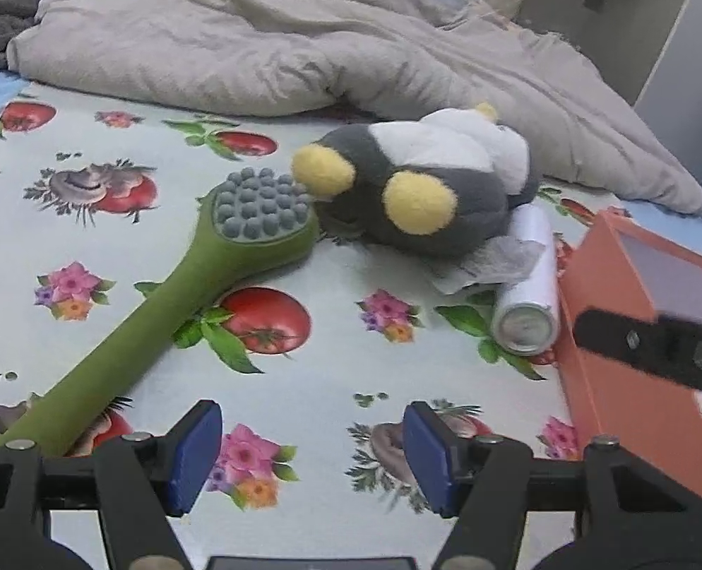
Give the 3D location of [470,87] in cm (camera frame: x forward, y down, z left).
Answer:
(73.6, -29.2, -18.1)

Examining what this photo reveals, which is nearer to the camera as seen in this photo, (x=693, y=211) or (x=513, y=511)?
(x=513, y=511)

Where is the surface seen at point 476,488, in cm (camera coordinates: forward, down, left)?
(8.4, 3.5, -2.2)

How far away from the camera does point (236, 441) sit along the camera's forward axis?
30.6cm

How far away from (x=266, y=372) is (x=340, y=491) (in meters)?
0.098

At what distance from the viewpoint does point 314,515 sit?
11.23 inches

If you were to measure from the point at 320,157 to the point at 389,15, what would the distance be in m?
0.556

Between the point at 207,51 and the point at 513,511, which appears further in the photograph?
the point at 207,51

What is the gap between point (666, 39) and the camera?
1627 millimetres

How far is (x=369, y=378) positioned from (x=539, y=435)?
0.146 m

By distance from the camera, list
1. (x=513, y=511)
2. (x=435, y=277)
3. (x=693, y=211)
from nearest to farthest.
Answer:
1. (x=513, y=511)
2. (x=435, y=277)
3. (x=693, y=211)

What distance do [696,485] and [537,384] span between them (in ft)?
0.632

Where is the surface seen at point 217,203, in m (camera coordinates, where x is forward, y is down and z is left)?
(0.409, -0.065, 0.105)

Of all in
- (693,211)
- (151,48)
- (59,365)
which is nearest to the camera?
(59,365)

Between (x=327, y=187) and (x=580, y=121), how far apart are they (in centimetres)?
67.5

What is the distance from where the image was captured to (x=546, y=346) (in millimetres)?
445

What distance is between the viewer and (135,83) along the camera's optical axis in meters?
0.568

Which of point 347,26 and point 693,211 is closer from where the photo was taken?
point 347,26

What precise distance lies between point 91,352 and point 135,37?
1.665 feet

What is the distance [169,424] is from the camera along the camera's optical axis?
0.300m

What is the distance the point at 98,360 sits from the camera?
0.286 m

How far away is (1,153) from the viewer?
16.50 inches

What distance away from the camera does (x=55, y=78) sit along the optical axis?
547 mm
